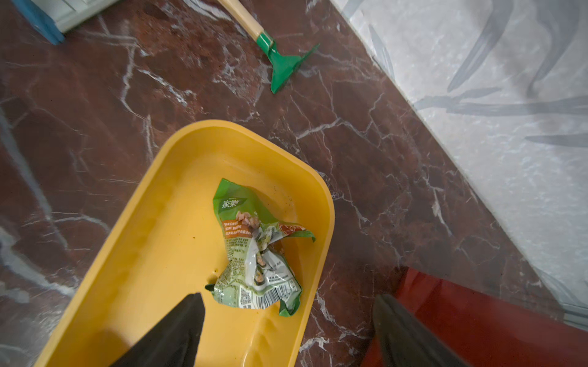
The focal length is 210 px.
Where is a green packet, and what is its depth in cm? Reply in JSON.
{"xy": [256, 282], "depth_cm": 17.0}
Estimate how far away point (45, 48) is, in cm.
19.3
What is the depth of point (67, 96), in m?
0.194
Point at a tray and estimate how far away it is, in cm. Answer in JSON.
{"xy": [162, 255], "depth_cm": 19.8}
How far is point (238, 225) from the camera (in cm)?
18.3
